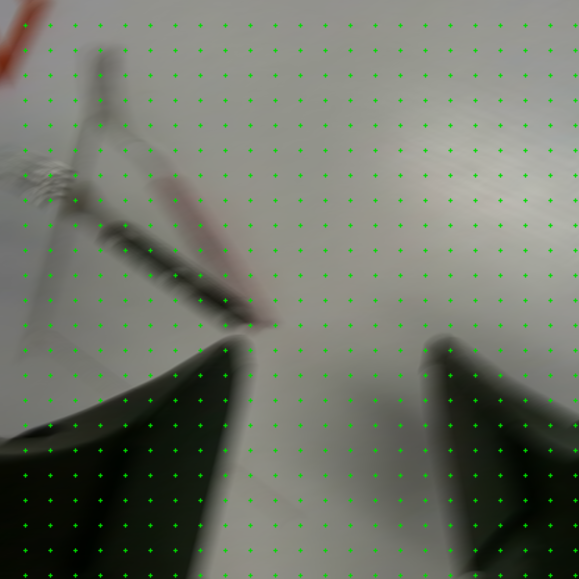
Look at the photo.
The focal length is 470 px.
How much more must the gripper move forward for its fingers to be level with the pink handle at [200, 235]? About 5.6 inches.
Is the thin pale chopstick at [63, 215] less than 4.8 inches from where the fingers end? Nope.
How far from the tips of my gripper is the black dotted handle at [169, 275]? About 7.9 inches.
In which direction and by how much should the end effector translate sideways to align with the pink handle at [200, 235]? 3.7 inches to the left.
